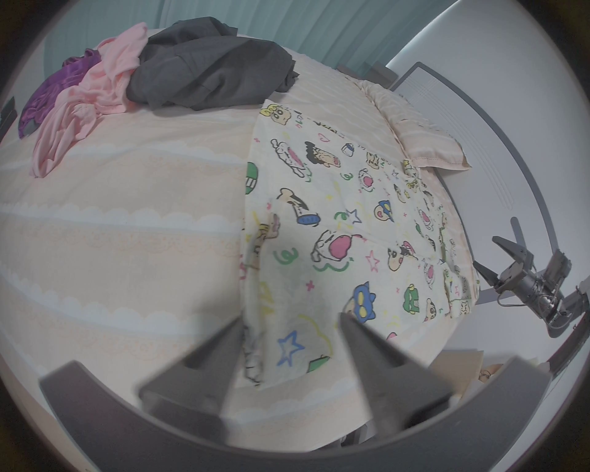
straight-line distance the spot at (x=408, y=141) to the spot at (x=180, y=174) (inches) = 27.6
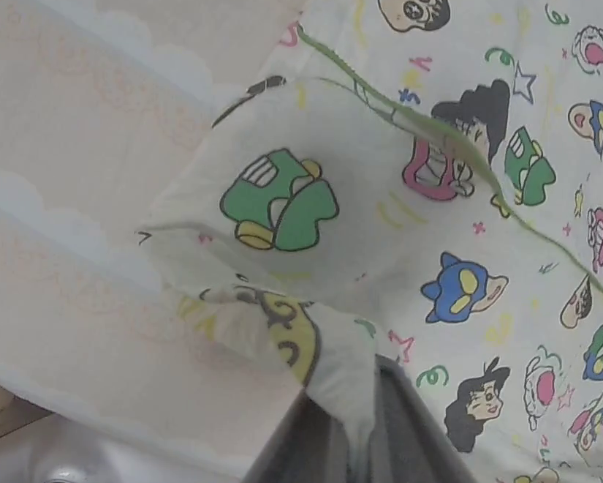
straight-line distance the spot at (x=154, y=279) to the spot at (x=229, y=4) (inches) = 4.7
